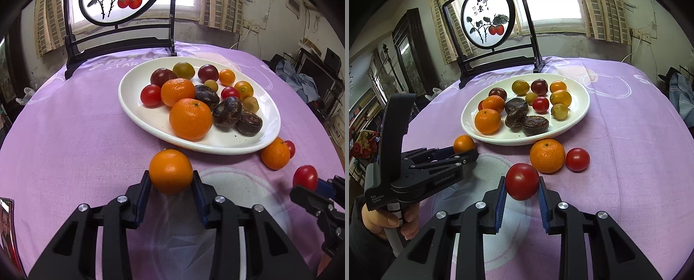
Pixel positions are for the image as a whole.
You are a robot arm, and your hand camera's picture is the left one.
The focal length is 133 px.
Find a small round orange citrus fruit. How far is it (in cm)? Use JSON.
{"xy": [171, 171], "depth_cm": 9.7}
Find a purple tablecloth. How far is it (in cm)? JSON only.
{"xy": [65, 133], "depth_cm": 15.2}
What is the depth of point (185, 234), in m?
0.095
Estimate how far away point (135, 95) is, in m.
0.184
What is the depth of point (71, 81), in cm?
25.4
